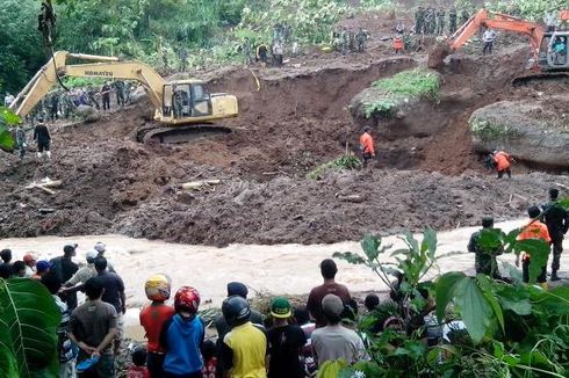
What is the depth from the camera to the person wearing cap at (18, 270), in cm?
941.4
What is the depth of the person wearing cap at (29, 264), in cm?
1121.9
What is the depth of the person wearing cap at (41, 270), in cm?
952.3
